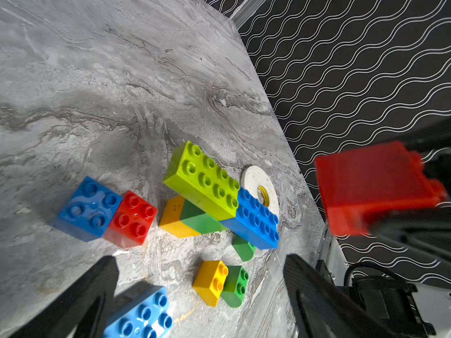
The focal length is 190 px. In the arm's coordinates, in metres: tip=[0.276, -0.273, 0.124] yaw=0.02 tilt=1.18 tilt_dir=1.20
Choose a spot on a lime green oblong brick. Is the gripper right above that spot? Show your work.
Lime green oblong brick: at (194, 176)
Spot straight below the gripper: (115, 275)
Offset right in the image ≈ 0.007 m
Offset up in the image ≈ 0.057 m
Image right, in the arm's axes = (cos(yaw), sin(yaw)) = (cos(0.02), sin(0.02)) = (1.000, 0.020)
Image up, in the arm's axes = (-sin(yaw), cos(yaw)) = (-0.020, 1.000)
Move = offset right · image right + offset up · image up = 0.007 · (1.000, 0.020) + 0.057 · (-0.020, 1.000) = (0.006, 0.057) m
Goal = tip + move = (0.276, -0.273) + (0.006, 0.057) = (0.282, -0.216) m
Length of the move = √(0.006² + 0.057²) = 0.057 m
Lined up (within 0.02 m)? 0.057 ≥ 0.02, so no
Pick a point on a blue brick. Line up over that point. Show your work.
Blue brick: at (83, 218)
Spot straight below the gripper: (115, 275)
Offset right in the image ≈ -0.044 m
Offset up in the image ≈ 0.031 m
Image right, in the arm's axes = (cos(yaw), sin(yaw)) = (cos(0.02), sin(0.02)) = (1.000, 0.020)
Image up, in the arm's axes = (-sin(yaw), cos(yaw)) = (-0.020, 1.000)
Move = offset right · image right + offset up · image up = -0.044 · (1.000, 0.020) + 0.031 · (-0.020, 1.000) = (-0.045, 0.030) m
Goal = tip + move = (0.276, -0.273) + (-0.045, 0.030) = (0.231, -0.243) m
Length of the move = √((-0.045)² + 0.030²) = 0.054 m
Lined up before the move (within 0.02 m)? 0.054 ≥ 0.02, so no
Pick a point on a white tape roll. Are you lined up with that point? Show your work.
White tape roll: at (256, 182)
Spot straight below the gripper: (115, 275)
Offset right in the image ≈ 0.238 m
Offset up in the image ≈ 0.155 m
Image right, in the arm's axes = (cos(yaw), sin(yaw)) = (cos(0.02), sin(0.02)) = (1.000, 0.020)
Image up, in the arm's axes = (-sin(yaw), cos(yaw)) = (-0.020, 1.000)
Move = offset right · image right + offset up · image up = 0.238 · (1.000, 0.020) + 0.155 · (-0.020, 1.000) = (0.235, 0.160) m
Goal = tip + move = (0.276, -0.273) + (0.235, 0.160) = (0.511, -0.113) m
Length of the move = √(0.235² + 0.160²) = 0.284 m
Lined up (within 0.02 m)? 0.284 ≥ 0.02, so no
